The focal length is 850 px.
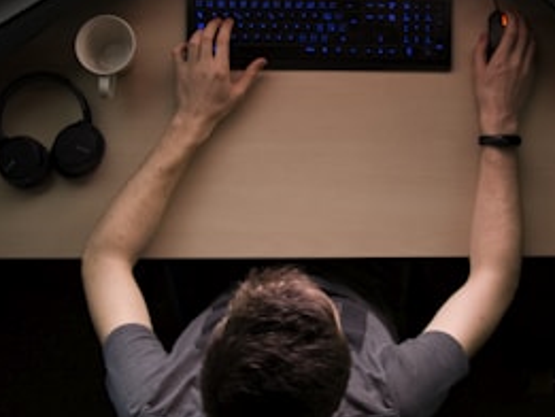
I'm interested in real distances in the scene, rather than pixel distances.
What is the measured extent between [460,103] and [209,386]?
24.4 inches

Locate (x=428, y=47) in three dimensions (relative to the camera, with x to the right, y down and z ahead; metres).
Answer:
(0.24, -0.26, 1.35)

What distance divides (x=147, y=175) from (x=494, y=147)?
1.76 ft

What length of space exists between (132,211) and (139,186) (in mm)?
40

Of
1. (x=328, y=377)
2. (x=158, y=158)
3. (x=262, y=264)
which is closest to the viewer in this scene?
(x=328, y=377)

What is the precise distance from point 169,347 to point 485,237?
3.04 feet

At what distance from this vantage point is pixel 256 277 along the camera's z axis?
3.78 feet

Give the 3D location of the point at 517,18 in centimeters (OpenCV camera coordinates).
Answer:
(39, -30, 133)

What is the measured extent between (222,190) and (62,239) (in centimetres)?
26

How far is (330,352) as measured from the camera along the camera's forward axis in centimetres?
103

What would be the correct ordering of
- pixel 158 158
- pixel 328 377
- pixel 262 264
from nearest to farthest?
1. pixel 328 377
2. pixel 158 158
3. pixel 262 264

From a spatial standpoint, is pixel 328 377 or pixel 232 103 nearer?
pixel 328 377

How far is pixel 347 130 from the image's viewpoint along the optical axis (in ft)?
4.45

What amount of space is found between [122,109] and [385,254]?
48 cm

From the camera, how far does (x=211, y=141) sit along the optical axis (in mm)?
1361

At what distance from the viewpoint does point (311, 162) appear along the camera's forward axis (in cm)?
136

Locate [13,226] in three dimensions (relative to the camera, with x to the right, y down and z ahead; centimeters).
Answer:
(-41, 3, 137)

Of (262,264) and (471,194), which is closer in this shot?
(471,194)

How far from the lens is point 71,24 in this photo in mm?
1403

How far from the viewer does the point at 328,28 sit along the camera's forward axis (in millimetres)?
1353

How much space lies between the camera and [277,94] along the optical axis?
1.37m

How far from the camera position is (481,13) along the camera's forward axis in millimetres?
1364

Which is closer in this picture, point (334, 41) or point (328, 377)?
point (328, 377)
